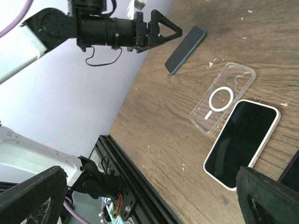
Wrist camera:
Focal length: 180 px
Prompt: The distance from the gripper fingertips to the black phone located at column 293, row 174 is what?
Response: roughly 9.6 inches

